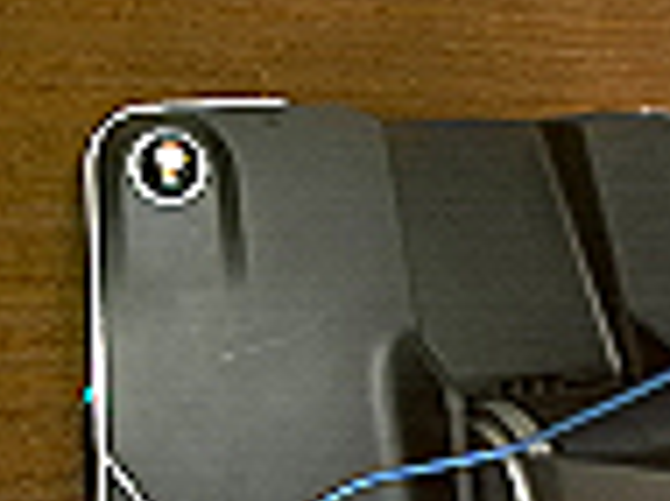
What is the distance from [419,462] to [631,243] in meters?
0.278

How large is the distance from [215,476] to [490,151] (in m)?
0.374

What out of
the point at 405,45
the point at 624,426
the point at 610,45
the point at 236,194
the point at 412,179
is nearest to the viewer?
the point at 624,426

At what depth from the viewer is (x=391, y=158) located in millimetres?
564

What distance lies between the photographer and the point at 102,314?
423 millimetres

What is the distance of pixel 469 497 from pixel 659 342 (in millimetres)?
237

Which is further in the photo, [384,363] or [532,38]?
[532,38]

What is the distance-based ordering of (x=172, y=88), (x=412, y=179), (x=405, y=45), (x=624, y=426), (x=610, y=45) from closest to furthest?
(x=624, y=426), (x=412, y=179), (x=172, y=88), (x=405, y=45), (x=610, y=45)

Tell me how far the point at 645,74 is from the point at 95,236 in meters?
0.760

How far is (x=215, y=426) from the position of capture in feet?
1.393

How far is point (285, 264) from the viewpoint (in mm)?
466

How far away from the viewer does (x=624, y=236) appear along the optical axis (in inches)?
22.04

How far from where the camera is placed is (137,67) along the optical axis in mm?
709

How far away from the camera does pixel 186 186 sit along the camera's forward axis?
1.480 ft

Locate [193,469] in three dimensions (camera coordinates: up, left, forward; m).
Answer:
(-0.144, 0.093, 0.414)

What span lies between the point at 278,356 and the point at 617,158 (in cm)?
35.6

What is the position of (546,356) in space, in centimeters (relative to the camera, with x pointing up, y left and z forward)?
(-8.9, -17.8, 54.2)

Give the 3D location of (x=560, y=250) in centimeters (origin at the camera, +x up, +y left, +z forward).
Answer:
(0.0, -20.2, 57.9)

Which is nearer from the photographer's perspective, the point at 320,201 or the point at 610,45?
the point at 320,201

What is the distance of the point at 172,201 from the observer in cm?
44.8

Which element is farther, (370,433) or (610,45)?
(610,45)

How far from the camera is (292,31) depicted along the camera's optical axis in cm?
81.3

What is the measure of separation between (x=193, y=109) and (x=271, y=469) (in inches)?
10.43
